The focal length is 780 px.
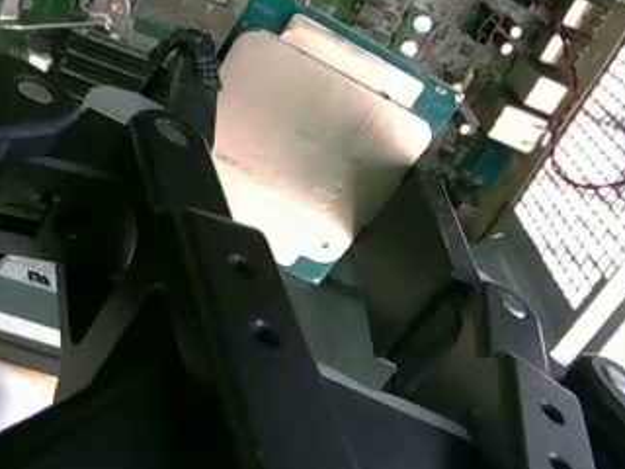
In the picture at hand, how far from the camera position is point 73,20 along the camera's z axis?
333mm

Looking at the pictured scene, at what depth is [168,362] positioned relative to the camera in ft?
0.27

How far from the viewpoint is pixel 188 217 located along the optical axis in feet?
0.30

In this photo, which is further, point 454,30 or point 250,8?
point 454,30

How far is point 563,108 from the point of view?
0.35 meters

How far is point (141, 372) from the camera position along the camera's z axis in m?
0.08

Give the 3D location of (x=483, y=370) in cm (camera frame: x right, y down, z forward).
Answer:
(2.3, 1.8, 10.9)

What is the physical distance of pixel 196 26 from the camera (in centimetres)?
33.9

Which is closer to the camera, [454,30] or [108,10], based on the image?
[108,10]

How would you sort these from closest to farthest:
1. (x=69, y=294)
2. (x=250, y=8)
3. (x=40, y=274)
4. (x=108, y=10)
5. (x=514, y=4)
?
(x=69, y=294), (x=250, y=8), (x=40, y=274), (x=108, y=10), (x=514, y=4)

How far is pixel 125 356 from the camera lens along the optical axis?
0.301ft

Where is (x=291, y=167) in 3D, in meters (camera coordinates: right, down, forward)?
(-0.004, -0.014, 0.157)

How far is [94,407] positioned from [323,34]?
0.09 metres

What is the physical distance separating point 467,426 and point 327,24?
7.7 centimetres

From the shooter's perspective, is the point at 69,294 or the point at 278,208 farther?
the point at 278,208

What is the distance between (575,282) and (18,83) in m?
0.25

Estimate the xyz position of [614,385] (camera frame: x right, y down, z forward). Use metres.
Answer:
(0.044, 0.022, 0.118)

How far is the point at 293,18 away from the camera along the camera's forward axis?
0.14 metres

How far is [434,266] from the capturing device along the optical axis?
138 mm

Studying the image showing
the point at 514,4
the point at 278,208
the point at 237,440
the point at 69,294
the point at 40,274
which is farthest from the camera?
the point at 514,4

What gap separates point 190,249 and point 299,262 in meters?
0.08

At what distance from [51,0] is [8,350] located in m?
0.17

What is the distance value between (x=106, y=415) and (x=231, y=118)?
8.7cm
